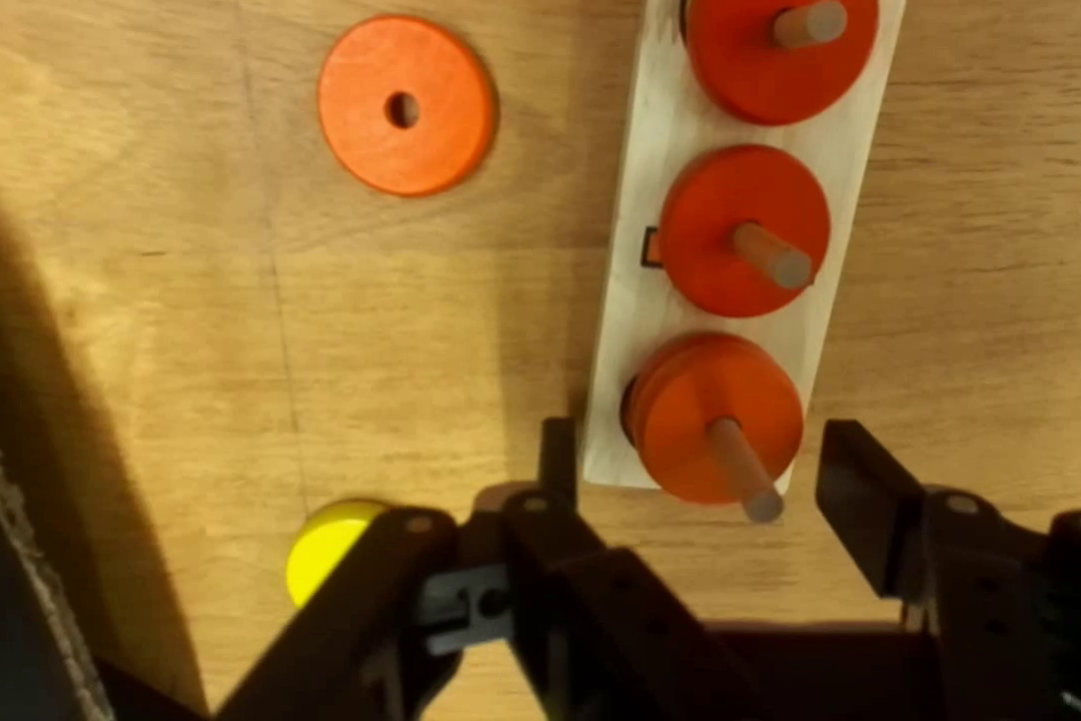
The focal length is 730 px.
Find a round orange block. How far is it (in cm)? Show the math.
Pixel: (773, 83)
Endpoints: (691, 62), (866, 62)
Size in pixels = 866 - 691 = 175 px
Physical size ≈ 3.5 cm
Depth = focal length × physical size / size in pixels = 730 × 3.5 / 175 = 14.6 cm
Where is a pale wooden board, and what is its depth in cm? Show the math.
Pixel: (680, 126)
Endpoints: (614, 223), (844, 255)
Size in pixels = √((844 - 614)² + (255 - 223)²) = 232 px
Physical size ≈ 5.6 cm
Depth = focal length × physical size / size in pixels = 730 × 5.6 / 232 = 17.6 cm
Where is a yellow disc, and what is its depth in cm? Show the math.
Pixel: (332, 529)
Endpoints: (286, 584), (358, 501)
Size in pixels = √((358 - 286)² + (584 - 501)²) = 110 px
Physical size ≈ 2.9 cm
Depth = focal length × physical size / size in pixels = 730 × 2.9 / 110 = 19.2 cm
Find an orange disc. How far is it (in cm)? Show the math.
Pixel: (403, 83)
Endpoints: (318, 106), (494, 106)
Size in pixels = 494 - 318 = 176 px
Physical size ≈ 3.8 cm
Depth = focal length × physical size / size in pixels = 730 × 3.8 / 176 = 15.8 cm
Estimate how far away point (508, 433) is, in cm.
19.6
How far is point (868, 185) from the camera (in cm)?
17.7
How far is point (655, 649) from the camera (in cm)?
8.3
